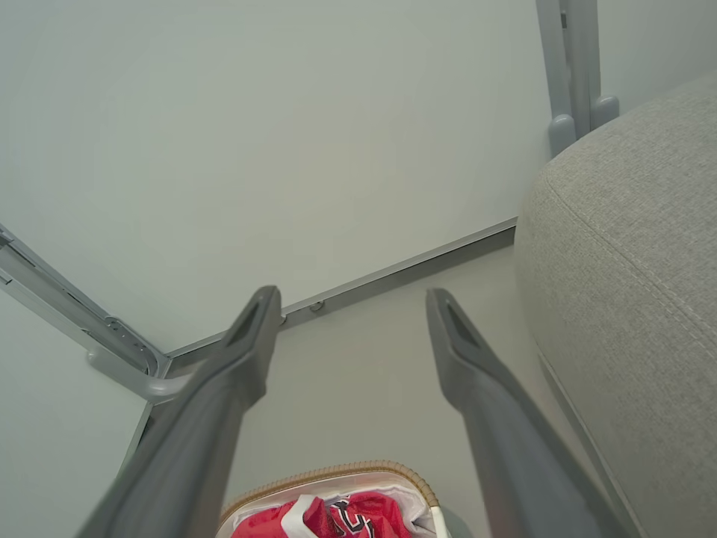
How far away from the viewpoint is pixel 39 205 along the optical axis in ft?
1.984

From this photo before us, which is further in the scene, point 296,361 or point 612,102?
point 296,361

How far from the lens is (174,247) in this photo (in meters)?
0.680

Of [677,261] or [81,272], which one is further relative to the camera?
[81,272]

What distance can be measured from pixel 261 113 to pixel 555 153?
1.556ft

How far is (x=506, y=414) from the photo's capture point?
2.76 inches

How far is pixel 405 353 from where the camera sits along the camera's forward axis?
67.4 cm

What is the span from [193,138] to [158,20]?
0.160 m

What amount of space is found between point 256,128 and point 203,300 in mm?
393

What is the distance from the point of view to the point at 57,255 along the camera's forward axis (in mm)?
670

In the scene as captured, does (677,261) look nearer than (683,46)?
Yes

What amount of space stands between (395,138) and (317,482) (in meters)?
0.494

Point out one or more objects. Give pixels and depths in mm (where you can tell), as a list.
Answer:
- seat [683, 246]: 226 mm
- clothing [321, 520]

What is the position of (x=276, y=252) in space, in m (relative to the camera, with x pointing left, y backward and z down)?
(0.158, -0.704, -0.032)

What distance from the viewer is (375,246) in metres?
0.714

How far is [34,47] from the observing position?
1.494ft

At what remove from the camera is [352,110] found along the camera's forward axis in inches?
21.86

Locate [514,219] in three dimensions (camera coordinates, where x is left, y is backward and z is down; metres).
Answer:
(-0.289, -0.696, -0.092)
